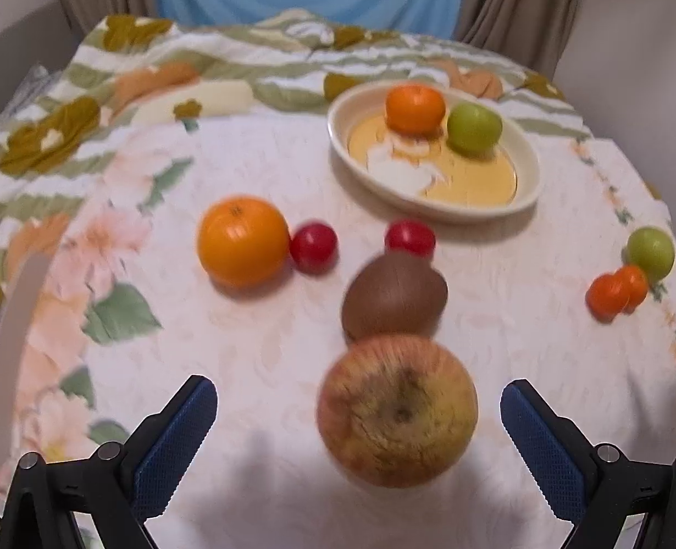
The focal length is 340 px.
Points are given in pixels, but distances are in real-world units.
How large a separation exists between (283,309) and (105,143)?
0.72m

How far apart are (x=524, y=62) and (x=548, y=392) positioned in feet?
5.04

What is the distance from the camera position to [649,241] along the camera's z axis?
0.682 ft

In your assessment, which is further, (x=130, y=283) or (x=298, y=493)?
(x=130, y=283)

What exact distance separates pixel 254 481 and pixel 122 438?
0.284 feet

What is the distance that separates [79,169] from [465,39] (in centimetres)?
144.8

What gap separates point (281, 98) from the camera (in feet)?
2.12

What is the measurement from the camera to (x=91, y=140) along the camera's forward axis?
0.62 m

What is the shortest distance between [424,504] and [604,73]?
4.330ft

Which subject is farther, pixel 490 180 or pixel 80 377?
pixel 490 180

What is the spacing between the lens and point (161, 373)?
0.18 meters

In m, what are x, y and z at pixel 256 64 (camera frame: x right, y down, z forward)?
(-0.218, -0.539, 0.734)

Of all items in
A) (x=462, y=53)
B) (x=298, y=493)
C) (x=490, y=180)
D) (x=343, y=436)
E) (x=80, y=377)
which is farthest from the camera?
(x=462, y=53)

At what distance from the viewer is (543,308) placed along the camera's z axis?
21.3 centimetres

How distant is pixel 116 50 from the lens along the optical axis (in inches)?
26.69

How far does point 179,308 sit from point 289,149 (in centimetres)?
17.2

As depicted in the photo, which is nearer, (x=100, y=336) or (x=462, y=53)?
(x=100, y=336)

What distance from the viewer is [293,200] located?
0.843 ft

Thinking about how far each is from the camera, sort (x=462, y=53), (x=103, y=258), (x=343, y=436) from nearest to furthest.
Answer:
(x=343, y=436) < (x=103, y=258) < (x=462, y=53)

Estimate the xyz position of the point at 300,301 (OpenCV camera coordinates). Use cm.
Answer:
(-2.3, 1.7, 21.0)

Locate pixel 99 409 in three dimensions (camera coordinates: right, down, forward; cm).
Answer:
(-15.3, 8.3, 16.2)

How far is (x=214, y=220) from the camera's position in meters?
0.19

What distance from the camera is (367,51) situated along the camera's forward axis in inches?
33.99
